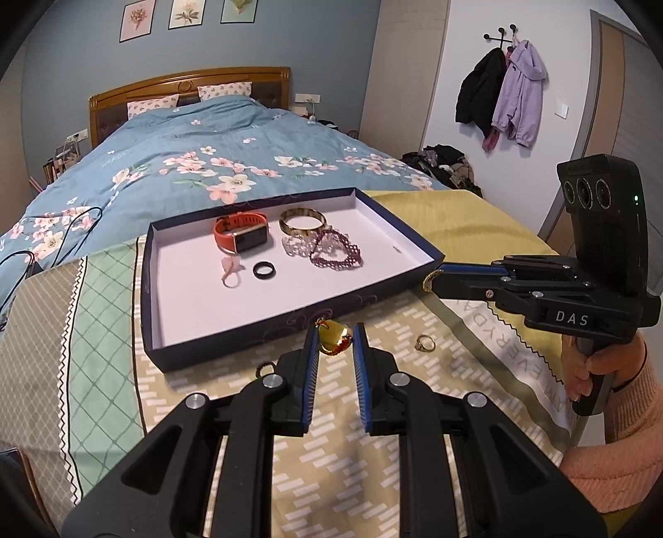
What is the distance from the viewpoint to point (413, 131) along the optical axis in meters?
1.897

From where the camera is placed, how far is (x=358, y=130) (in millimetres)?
2516

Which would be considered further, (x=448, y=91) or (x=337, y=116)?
(x=337, y=116)

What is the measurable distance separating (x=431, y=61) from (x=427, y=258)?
2.124 metres

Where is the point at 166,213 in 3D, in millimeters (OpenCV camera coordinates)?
(-331, -104, 416)

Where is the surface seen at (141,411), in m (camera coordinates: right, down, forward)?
(-0.139, 0.104, 0.121)

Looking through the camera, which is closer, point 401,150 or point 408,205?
point 408,205

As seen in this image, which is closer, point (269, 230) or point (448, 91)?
point (269, 230)

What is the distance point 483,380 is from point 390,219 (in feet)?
0.753

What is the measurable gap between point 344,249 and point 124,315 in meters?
0.253

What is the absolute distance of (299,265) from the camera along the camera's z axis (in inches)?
10.57

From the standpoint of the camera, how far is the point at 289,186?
590mm

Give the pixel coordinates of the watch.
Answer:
(242,235)

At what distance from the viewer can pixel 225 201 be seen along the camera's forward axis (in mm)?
476

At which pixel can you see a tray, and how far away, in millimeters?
(290, 327), 193 millimeters

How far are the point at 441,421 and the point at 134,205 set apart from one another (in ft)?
1.951

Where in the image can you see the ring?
(264, 270)

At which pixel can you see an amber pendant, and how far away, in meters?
(334, 338), 0.122 meters

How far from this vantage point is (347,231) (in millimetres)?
332

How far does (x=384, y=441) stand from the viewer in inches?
5.56

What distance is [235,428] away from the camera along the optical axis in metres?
0.056
